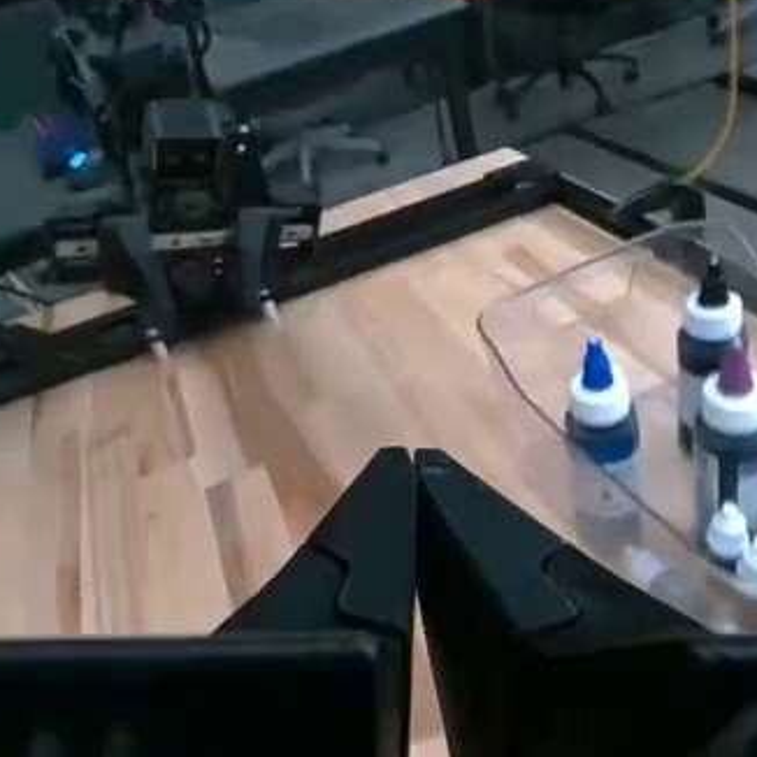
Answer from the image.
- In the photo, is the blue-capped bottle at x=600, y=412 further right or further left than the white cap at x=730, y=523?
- Left
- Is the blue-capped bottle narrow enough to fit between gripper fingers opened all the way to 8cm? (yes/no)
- Yes
